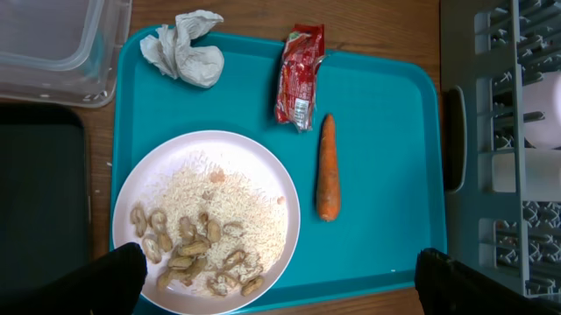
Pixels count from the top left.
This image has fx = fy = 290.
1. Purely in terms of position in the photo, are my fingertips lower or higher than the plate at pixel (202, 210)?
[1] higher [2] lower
2
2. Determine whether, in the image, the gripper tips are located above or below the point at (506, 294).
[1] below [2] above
2
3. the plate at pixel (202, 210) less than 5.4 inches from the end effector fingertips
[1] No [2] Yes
1
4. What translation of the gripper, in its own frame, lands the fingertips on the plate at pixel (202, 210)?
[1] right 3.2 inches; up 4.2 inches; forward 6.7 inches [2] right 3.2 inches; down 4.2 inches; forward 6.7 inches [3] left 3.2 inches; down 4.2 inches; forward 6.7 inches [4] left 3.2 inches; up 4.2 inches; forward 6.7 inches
3
